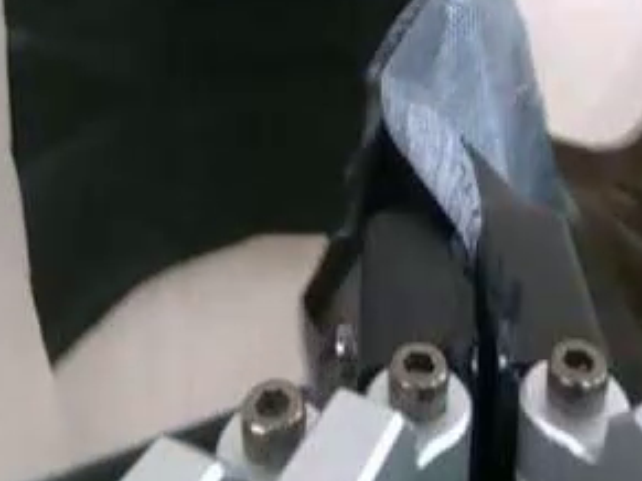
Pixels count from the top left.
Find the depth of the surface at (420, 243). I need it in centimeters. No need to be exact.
11 cm
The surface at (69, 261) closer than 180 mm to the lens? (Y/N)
N
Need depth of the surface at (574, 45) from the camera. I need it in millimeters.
616 mm
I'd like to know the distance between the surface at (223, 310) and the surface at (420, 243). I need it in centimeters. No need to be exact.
49 cm
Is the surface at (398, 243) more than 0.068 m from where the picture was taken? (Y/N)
Y
